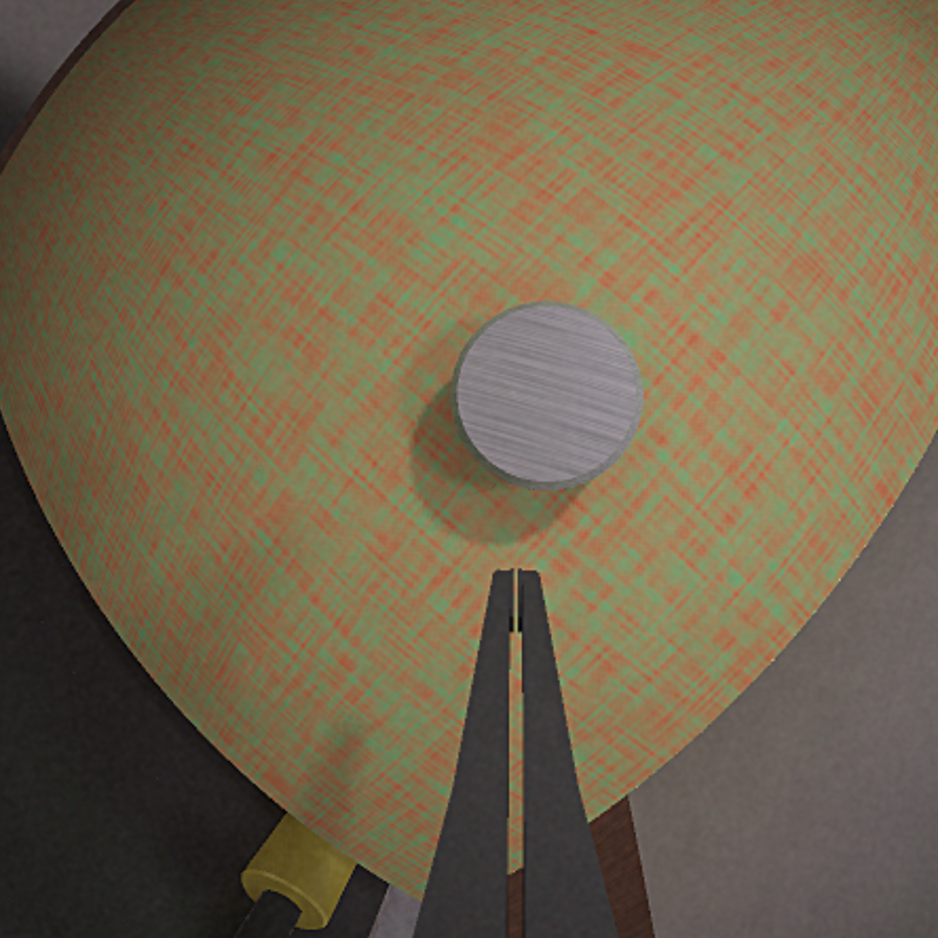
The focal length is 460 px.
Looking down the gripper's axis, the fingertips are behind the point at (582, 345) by 10.7 centimeters.
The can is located 9.5 centimeters from the end effector's fingertips.
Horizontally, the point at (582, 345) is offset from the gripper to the right.
